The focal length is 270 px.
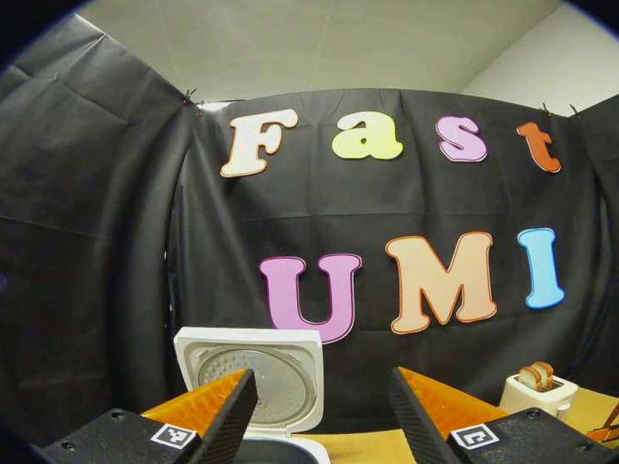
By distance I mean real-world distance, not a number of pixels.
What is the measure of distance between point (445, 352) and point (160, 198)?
1.015m

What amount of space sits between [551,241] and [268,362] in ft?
2.973

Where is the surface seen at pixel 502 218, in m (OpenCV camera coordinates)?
(0.590, -0.062, 0.664)

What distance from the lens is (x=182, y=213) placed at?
80.1cm

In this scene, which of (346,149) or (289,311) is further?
(346,149)

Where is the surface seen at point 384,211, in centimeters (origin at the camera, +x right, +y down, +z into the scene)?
(21.2, -6.8, 72.8)

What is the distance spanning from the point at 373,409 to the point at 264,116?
3.916ft

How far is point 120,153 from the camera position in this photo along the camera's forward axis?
579 millimetres

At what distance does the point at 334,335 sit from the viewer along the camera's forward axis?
2.215ft

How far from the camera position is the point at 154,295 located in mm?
663

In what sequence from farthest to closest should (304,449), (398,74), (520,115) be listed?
(398,74), (520,115), (304,449)

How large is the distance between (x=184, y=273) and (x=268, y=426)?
575 mm

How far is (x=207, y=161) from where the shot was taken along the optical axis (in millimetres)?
879

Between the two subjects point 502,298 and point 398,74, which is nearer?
point 502,298

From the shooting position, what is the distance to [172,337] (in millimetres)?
693

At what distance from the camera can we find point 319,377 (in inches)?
13.20

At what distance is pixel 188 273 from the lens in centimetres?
75.5

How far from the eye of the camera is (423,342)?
62.4cm

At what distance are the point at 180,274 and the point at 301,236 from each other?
0.407m

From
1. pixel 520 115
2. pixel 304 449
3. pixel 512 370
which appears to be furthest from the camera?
pixel 520 115

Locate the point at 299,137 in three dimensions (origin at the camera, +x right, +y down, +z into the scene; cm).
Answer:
(-3.9, -36.8, 86.0)

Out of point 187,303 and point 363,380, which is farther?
point 187,303

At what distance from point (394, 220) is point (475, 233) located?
246 millimetres
